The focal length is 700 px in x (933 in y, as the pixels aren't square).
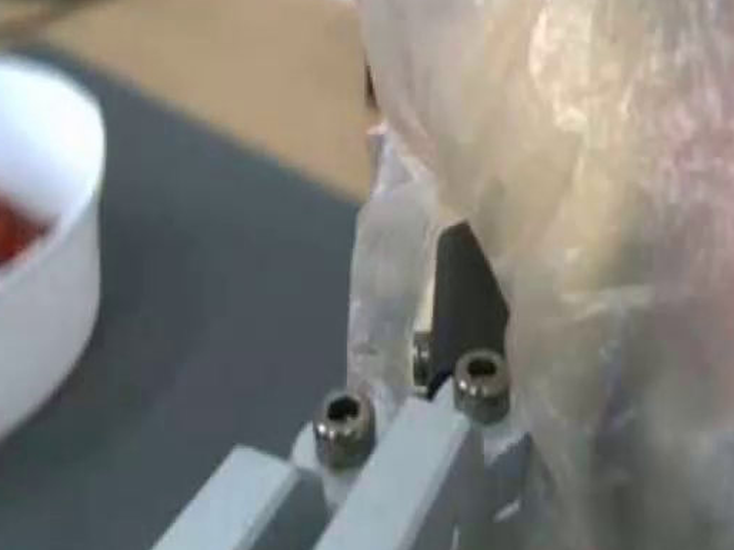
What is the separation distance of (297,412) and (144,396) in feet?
0.321

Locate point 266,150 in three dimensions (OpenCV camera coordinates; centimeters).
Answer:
(-8.7, -8.5, 65.0)

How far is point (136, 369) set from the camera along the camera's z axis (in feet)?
1.620

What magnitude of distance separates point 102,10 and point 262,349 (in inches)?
18.44

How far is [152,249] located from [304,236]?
113 millimetres

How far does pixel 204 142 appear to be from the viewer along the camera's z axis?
65.7 cm

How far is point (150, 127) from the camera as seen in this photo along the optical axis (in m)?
0.669

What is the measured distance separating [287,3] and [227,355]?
447 millimetres

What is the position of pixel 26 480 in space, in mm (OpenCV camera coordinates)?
(-192, 88, 445)

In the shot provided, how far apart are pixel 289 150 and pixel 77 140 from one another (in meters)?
0.191

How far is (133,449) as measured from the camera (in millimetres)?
456

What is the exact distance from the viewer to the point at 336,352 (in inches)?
19.47

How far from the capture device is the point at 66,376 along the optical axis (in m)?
0.491

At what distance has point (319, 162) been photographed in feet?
2.098

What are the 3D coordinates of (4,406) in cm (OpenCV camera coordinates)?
(-19.9, 5.4, 43.3)

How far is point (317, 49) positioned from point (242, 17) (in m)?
0.101

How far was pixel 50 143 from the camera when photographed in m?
0.530

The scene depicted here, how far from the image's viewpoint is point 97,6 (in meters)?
0.828

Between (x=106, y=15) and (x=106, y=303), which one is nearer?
(x=106, y=303)
